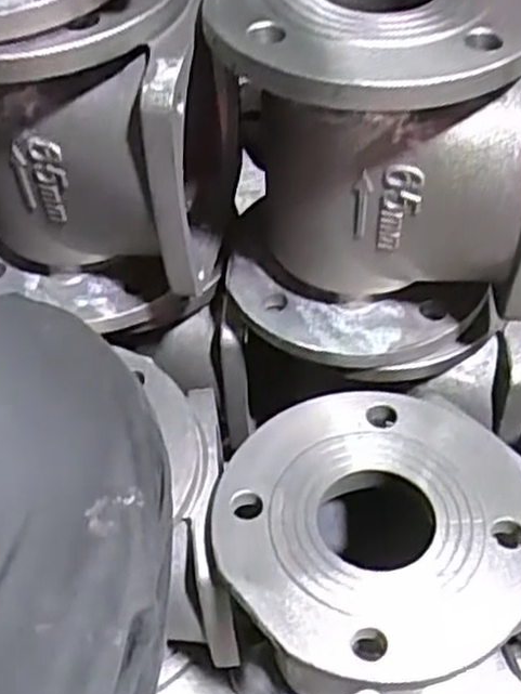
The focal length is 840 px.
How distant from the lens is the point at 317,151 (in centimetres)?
48.1

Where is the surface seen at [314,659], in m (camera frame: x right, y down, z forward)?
(0.027, 0.157, 0.412)

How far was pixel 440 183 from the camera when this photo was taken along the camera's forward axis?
0.441 m

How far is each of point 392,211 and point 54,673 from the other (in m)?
0.310

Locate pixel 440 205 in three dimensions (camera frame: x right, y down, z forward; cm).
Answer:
(9.5, -7.5, 45.1)

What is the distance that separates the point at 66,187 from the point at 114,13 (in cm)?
9.8

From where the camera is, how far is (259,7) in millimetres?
416

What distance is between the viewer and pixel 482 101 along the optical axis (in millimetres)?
411

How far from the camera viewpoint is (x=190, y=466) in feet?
1.615

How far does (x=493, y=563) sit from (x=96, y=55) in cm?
33.0

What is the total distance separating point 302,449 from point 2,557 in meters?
0.295

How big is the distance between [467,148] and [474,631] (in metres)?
0.243

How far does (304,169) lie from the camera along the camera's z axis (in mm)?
508

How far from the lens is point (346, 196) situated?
0.465 meters

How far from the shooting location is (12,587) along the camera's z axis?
217mm

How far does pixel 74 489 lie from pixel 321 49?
25.0cm

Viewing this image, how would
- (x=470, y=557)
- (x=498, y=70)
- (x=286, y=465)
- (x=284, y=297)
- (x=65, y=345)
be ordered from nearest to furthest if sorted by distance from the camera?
(x=65, y=345), (x=498, y=70), (x=470, y=557), (x=286, y=465), (x=284, y=297)

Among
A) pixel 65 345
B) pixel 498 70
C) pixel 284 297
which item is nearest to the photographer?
pixel 65 345

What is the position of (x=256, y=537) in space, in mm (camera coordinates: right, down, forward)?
(-2, 104, 454)

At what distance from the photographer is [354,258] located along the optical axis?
0.494 m

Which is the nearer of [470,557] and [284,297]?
[470,557]

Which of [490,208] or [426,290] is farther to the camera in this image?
[426,290]

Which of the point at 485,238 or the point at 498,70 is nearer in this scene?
the point at 498,70
